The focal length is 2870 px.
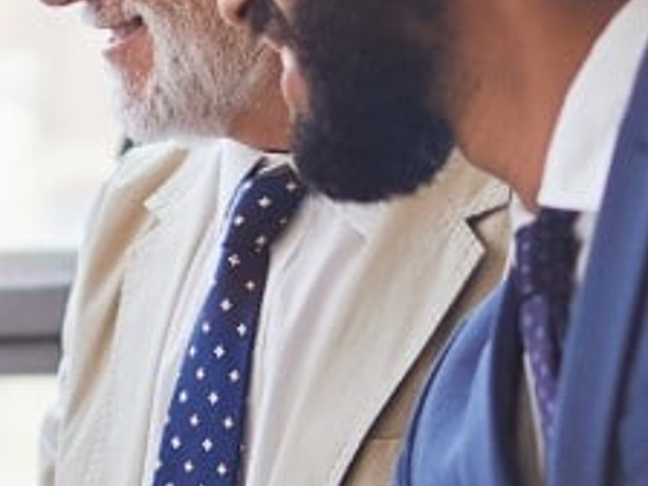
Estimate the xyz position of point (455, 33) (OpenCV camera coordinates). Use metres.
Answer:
(0.06, -0.10, 1.34)

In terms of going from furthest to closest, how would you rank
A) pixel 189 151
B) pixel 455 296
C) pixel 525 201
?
pixel 189 151, pixel 455 296, pixel 525 201

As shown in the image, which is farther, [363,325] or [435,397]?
[363,325]

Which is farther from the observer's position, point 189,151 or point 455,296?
point 189,151

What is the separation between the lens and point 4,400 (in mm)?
3168

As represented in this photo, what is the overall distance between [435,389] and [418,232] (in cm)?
32

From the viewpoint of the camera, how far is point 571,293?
1300mm

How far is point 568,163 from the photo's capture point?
1.30m

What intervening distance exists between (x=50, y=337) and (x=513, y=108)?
1856 millimetres

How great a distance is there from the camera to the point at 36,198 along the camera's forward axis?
3.22m

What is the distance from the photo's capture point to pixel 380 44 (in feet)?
4.42

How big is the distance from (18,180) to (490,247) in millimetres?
1473

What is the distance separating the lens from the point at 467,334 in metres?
1.57

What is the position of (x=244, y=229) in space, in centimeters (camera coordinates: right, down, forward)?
(-5, -1, 195)

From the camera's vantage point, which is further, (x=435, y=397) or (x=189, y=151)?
(x=189, y=151)

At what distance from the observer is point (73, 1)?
7.05 ft

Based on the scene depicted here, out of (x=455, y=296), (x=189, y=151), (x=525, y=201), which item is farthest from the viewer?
(x=189, y=151)

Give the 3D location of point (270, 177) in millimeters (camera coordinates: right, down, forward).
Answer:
(-37, -44, 1967)

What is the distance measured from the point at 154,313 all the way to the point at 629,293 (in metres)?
0.88

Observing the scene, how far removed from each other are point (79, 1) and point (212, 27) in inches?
7.4

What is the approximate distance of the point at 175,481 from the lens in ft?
6.32

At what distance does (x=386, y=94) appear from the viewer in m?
1.37
